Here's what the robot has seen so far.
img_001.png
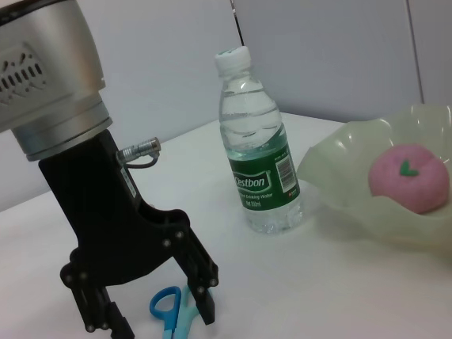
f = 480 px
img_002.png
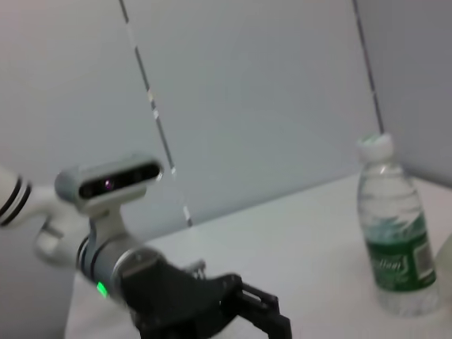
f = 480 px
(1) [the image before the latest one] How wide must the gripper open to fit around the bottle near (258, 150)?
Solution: about 6 centimetres
